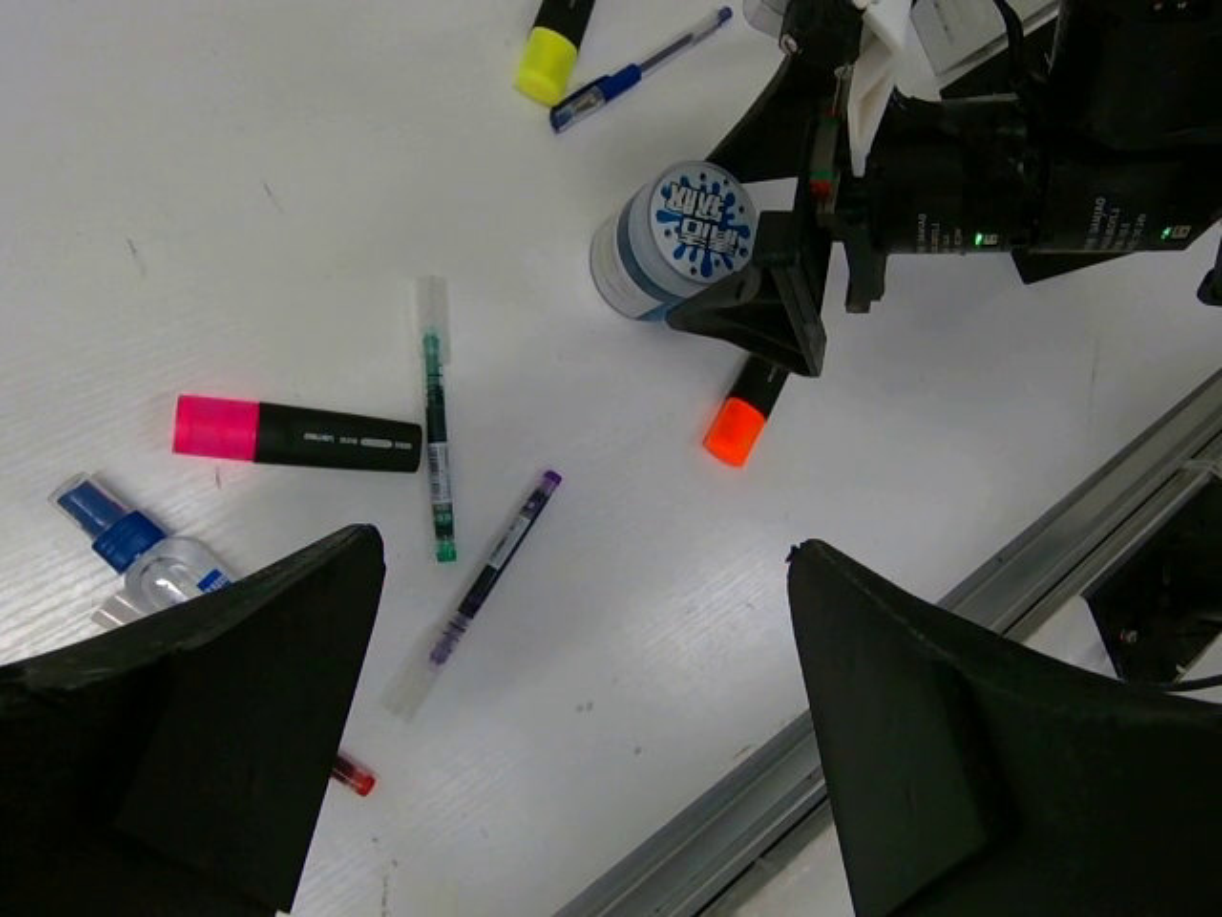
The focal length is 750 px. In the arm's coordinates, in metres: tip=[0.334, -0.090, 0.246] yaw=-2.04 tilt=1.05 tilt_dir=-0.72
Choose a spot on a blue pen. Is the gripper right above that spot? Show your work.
Blue pen: at (608, 86)
Spot straight below the gripper: (408, 548)
Error right in the picture ≈ 0.096 m
Error up in the picture ≈ 0.255 m
Picture right, in the arm's axes = (cos(yaw), sin(yaw)) = (cos(-2.04), sin(-2.04)) = (-0.452, -0.892)
Picture up, in the arm's axes = (-sin(yaw), cos(yaw)) = (0.892, -0.452)
Move = error right × picture right + error up × picture up = 0.096 × (-0.452, -0.892) + 0.255 × (0.892, -0.452) = (0.184, -0.201) m
Goal = tip + move = (0.334, -0.090) + (0.184, -0.201) = (0.518, -0.291) m
Distance to move = √(0.184² + (-0.201)²) = 0.273 m
Lined up (within 0.02 m)? 0.273 ≥ 0.02, so no
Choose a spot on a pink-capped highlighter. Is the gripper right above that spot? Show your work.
Pink-capped highlighter: at (218, 428)
Spot straight below the gripper: (408, 548)
Error right in the picture ≈ -0.085 m
Error up in the picture ≈ 0.050 m
Picture right, in the arm's axes = (cos(yaw), sin(yaw)) = (cos(-2.04), sin(-2.04)) = (-0.452, -0.892)
Picture up, in the arm's axes = (-sin(yaw), cos(yaw)) = (0.892, -0.452)
Move = error right × picture right + error up × picture up = -0.085 × (-0.452, -0.892) + 0.050 × (0.892, -0.452) = (0.083, 0.053) m
Goal = tip + move = (0.334, -0.090) + (0.083, 0.053) = (0.417, -0.037) m
Distance to move = √(0.083² + 0.053²) = 0.098 m
Lined up (within 0.02 m)? 0.098 ≥ 0.02, so no
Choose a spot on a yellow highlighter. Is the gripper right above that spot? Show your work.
Yellow highlighter: at (558, 39)
Spot straight below the gripper: (408, 548)
Error right in the picture ≈ 0.064 m
Error up in the picture ≈ 0.268 m
Picture right, in the arm's axes = (cos(yaw), sin(yaw)) = (cos(-2.04), sin(-2.04)) = (-0.452, -0.892)
Picture up, in the arm's axes = (-sin(yaw), cos(yaw)) = (0.892, -0.452)
Move = error right × picture right + error up × picture up = 0.064 × (-0.452, -0.892) + 0.268 × (0.892, -0.452) = (0.210, -0.178) m
Goal = tip + move = (0.334, -0.090) + (0.210, -0.178) = (0.544, -0.268) m
Distance to move = √(0.210² + (-0.178)²) = 0.275 m
Lined up (within 0.02 m)? 0.275 ≥ 0.02, so no
